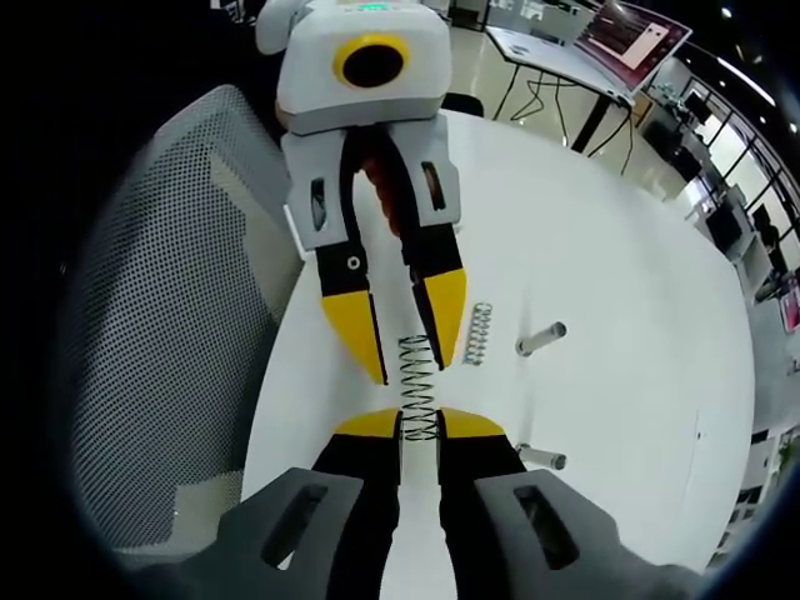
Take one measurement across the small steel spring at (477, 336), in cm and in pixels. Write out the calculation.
Real size ≈ 5.3 cm
Edges: (473, 364), (484, 302)
Size in pixels = √((484 - 473)² + (364 - 302)²) = 63 px
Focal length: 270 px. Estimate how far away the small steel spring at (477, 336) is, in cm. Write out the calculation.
Depth = focal length × real size / size in pixels = 270 × 5.3 / 63 = 22.7 cm
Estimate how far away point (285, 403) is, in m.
0.183
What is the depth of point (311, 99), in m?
0.081
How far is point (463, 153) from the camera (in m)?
0.326
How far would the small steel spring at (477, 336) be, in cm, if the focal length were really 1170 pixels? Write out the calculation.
Depth = focal length × real size / size in pixels = 1170 × 5.3 / 63 = 98.4 cm
